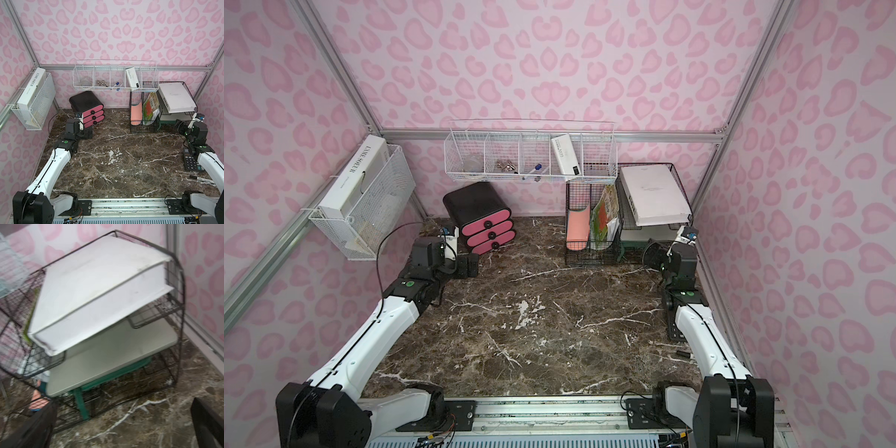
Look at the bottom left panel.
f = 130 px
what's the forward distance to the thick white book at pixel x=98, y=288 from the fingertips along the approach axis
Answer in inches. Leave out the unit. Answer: 3.6
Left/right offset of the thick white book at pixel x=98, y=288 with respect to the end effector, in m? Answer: 0.027 to the left
